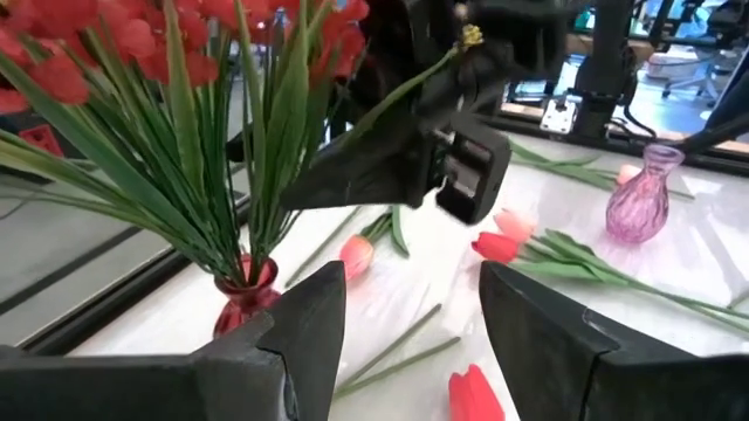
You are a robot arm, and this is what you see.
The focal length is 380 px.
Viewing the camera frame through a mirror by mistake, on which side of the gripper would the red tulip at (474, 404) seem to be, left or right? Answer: left
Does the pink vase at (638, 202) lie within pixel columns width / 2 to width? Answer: yes
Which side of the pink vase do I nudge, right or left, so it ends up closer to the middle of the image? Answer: right
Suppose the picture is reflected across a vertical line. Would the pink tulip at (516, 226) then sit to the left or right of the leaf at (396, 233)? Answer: left
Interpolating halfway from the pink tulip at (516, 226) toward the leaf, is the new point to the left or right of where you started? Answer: left
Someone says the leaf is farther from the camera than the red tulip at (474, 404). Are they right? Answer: yes
